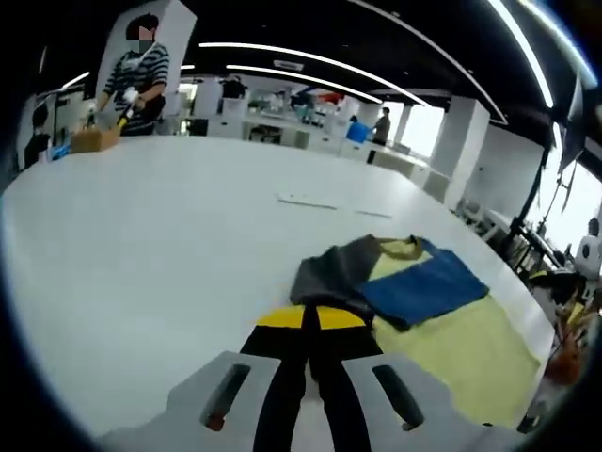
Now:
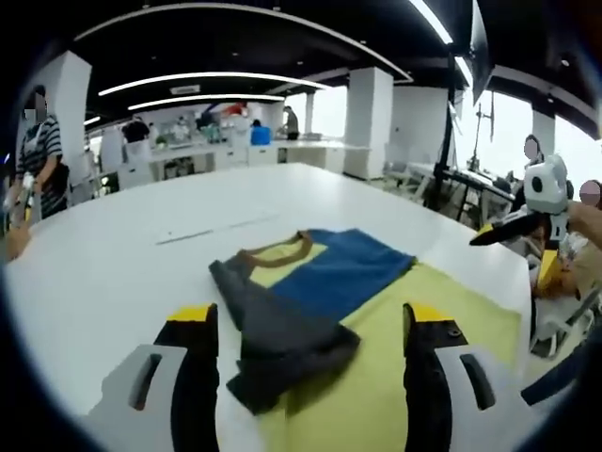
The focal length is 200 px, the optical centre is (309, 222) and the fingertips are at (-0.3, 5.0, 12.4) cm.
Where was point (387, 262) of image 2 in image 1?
[470, 285]
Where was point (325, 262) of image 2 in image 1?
[430, 268]
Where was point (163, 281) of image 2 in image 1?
[289, 238]
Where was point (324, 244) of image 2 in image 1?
[430, 253]
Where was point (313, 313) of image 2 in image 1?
[414, 306]
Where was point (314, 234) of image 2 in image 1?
[423, 243]
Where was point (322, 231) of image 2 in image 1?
[428, 242]
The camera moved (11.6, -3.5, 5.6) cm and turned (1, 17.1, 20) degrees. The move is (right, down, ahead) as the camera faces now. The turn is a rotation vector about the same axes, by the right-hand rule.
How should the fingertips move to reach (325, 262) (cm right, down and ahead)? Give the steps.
In image 1: (430, 268)
Lens distortion: too large to triangulate
Depth ≈ 30.8 cm
Right of the camera = (x − centre x) × depth ÷ focal length = (325 − 309) × 30.8 ÷ 200 = 2.5 cm
Down from the camera = (y − centre y) × depth ÷ focal length = (262 − 222) × 30.8 ÷ 200 = 6.2 cm
From the fingertips = (right, down, depth) − fingertips = (2.5, 6.2, 30.8) − (-0.3, 5.0, 12.4) = (2.8, 1.2, 18.4) cm
Would closing now pinch that exact spot? no
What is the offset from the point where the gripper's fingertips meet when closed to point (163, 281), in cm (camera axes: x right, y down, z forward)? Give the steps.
In image 1: (289, 238)
Lens distortion: too large to triangulate
Depth ≈ 23.3 cm
Right of the camera ≈ -22.2 cm
Down from the camera ≈ 8.9 cm
From the fingertips = (right, down, depth) − fingertips = (-22.2, 8.9, 23.3) − (-0.3, 5.0, 12.4) = (-21.9, 3.9, 10.9) cm
Would closing now pinch that exact spot? no
